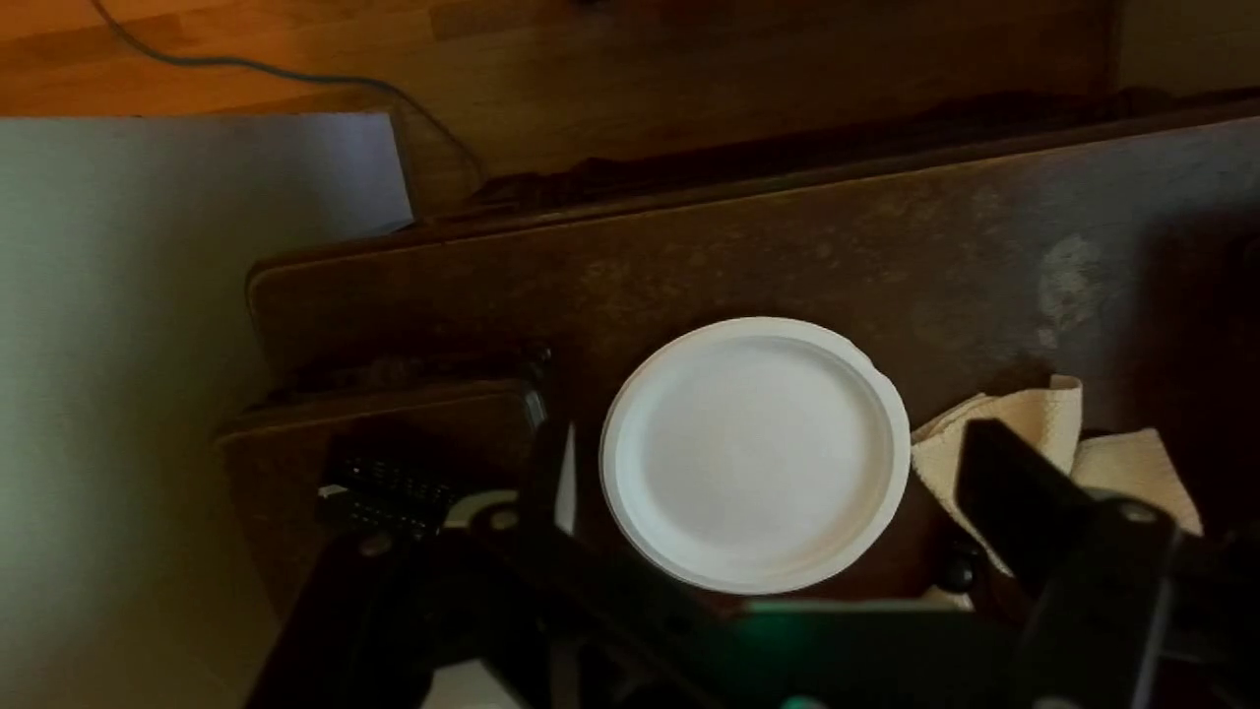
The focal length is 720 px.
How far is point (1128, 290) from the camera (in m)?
0.569
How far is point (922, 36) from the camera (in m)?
1.285
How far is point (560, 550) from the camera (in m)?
0.105
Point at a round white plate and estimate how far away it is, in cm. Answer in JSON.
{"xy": [754, 456], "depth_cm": 61.9}
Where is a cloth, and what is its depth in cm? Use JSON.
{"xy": [1117, 464], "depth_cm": 59.4}
